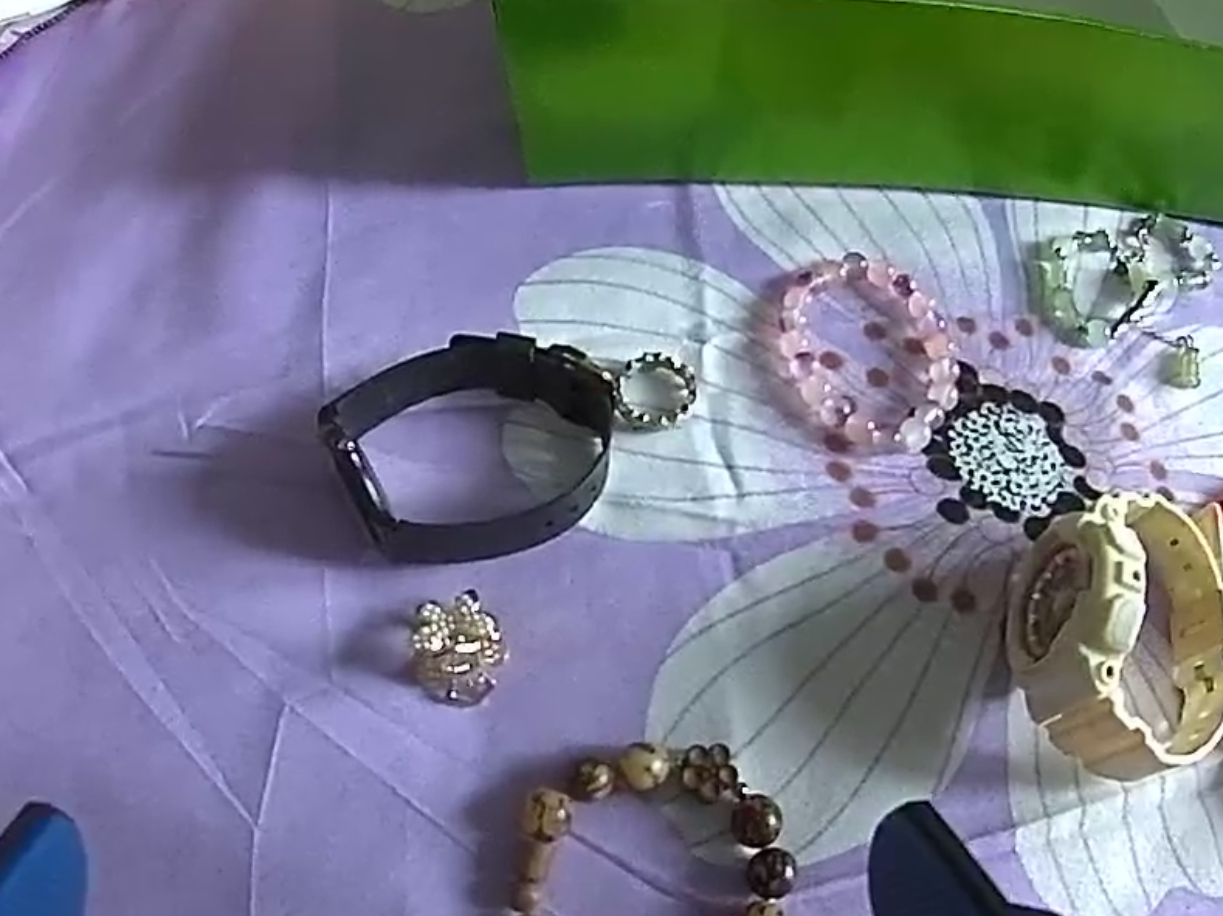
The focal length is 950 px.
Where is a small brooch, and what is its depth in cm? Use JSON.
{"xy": [459, 648], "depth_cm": 21.5}
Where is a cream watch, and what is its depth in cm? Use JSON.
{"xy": [1126, 640], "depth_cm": 16.3}
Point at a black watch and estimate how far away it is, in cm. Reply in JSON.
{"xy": [475, 462], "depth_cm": 24.6}
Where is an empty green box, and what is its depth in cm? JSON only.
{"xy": [909, 82], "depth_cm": 22.2}
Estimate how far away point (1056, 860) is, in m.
0.181
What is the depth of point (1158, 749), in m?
0.160
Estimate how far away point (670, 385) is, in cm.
24.7
